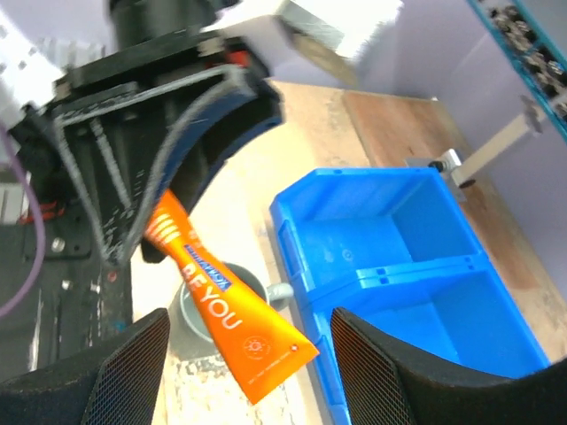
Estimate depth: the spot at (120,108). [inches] 7
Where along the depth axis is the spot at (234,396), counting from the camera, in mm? 412
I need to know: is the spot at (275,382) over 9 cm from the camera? Yep
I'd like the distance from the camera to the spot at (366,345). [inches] 4
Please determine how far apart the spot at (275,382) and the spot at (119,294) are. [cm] 30
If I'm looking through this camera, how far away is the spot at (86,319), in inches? 16
